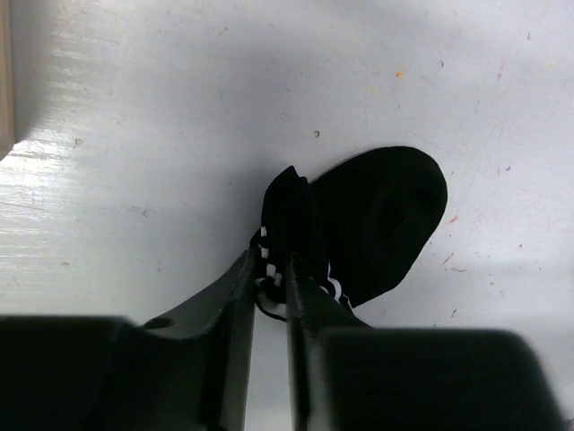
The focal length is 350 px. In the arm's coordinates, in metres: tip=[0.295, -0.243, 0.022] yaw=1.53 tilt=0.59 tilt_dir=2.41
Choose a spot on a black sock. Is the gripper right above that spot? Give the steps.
Black sock: at (386, 215)
Spot straight below the gripper: (271, 259)
Gap right in the image ≈ 0.061 m
Gap up in the image ≈ 0.007 m
Image right, in the arm's axes = (cos(yaw), sin(yaw)) = (cos(1.53), sin(1.53)) = (0.041, 0.999)
Image up, in the arm's axes = (-sin(yaw), cos(yaw)) = (-0.999, 0.041)
Move = gap right × image right + gap up × image up = 0.061 × (0.041, 0.999) + 0.007 × (-0.999, 0.041) = (-0.004, 0.061) m
Target = tip + move = (0.295, -0.243) + (-0.004, 0.061) = (0.291, -0.182) m
Length of the move = √((-0.004)² + 0.061²) = 0.061 m
Lined up (within 0.02 m)? 0.061 ≥ 0.02, so no
